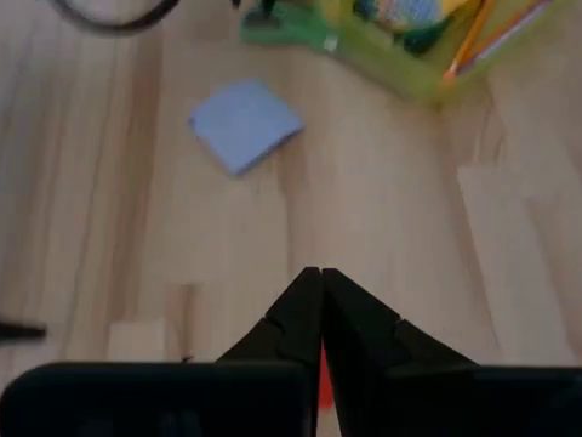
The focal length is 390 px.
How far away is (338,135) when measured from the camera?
331 mm

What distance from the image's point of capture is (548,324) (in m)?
0.26

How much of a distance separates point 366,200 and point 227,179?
11.4cm

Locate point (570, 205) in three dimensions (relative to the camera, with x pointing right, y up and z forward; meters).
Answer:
(0.211, 0.010, 0.295)

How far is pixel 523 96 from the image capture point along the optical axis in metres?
0.34

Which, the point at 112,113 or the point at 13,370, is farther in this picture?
the point at 112,113

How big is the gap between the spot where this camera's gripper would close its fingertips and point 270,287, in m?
0.18

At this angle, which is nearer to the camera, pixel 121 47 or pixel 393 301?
pixel 393 301

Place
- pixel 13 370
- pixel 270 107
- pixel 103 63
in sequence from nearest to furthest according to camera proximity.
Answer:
pixel 13 370 → pixel 270 107 → pixel 103 63

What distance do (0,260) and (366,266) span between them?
0.28m

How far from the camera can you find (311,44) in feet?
1.22

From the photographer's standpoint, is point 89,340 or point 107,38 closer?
point 89,340

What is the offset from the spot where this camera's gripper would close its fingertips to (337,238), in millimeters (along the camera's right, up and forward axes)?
(25, 5, 187)

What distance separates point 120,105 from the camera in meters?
0.36

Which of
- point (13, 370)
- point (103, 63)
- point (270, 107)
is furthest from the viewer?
point (103, 63)

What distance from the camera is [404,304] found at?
274 millimetres

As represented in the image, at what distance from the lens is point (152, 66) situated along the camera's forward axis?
0.38m

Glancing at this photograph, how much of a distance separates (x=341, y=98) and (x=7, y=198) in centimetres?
29.7

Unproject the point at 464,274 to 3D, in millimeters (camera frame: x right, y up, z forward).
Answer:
(124, -40, 280)

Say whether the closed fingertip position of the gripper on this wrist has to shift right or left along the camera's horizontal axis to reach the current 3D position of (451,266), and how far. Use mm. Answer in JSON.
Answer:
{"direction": "right", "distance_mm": 106}

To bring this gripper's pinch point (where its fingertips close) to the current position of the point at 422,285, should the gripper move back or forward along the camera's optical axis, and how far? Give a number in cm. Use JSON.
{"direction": "forward", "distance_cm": 16.9}

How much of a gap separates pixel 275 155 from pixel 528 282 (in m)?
0.21

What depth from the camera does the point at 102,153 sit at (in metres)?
0.34

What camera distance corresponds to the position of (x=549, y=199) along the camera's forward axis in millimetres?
297

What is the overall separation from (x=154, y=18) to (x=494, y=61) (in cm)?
32.9

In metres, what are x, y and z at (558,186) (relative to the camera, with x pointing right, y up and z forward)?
(0.207, 0.025, 0.301)

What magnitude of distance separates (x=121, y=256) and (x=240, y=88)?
176 millimetres
